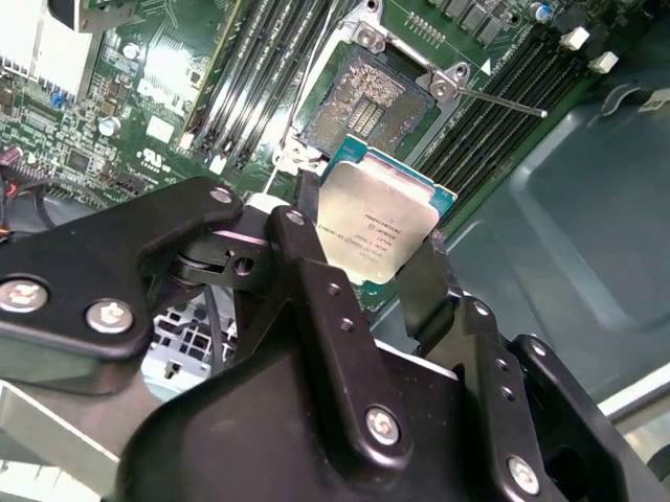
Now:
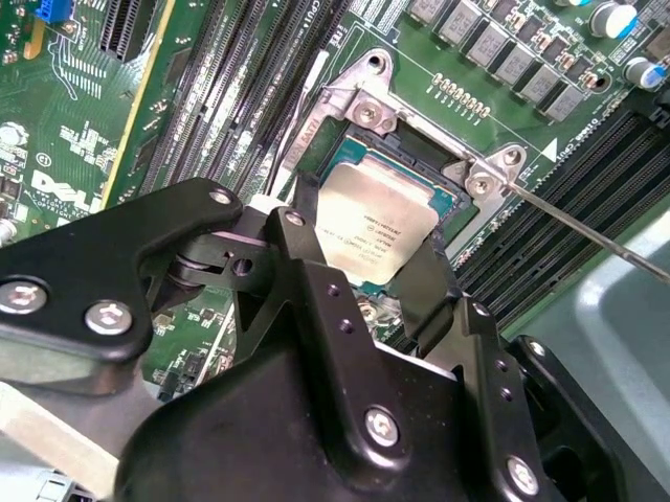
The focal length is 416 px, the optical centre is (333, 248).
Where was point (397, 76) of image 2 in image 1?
[385, 13]
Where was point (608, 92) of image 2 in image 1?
[520, 26]
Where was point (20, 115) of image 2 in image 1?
[139, 38]
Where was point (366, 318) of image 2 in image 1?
hidden
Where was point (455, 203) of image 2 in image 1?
[424, 104]
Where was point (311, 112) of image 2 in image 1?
[330, 38]
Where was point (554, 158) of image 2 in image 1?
[489, 72]
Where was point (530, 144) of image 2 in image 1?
[472, 62]
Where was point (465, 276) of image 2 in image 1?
[433, 164]
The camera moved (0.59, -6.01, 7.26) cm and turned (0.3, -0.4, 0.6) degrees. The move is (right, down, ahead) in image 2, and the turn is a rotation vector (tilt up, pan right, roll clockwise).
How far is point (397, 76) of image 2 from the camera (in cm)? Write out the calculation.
In image 1: (385, 13)
Lens distortion: small
With the camera's turn undone = (385, 13) rotated by (-0.3, 0.4, -0.6) degrees = (385, 15)
Shift in y = 15 - 76 = -61 px
Pixels from centre = 15 - 248 = -233 px
Depth = (focal length * move down - pixels from centre * move ahead) / shift = (416 * (-6.01) - (-233) * 7.26) / (-61) = (-2500.16 - (-1691.58)) / (-61) = -808.58 / (-61) = 13.3 cm
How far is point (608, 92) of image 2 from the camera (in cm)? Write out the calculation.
In image 1: (520, 26)
Lens distortion: small
With the camera's turn undone = (520, 26) rotated by (-0.3, 0.4, -0.6) degrees = (521, 26)
Shift in x = 521 - 608 = -87 px
Pixels from centre = 521 - 333 = 188 px
Depth = (focal length * move right - pixels from centre * move ahead) / shift = (416 * 0.59 - 188 * 7.26) / (-87) = (245.44 - 1364.88) / (-87) = -1119.44 / (-87) = 12.9 cm
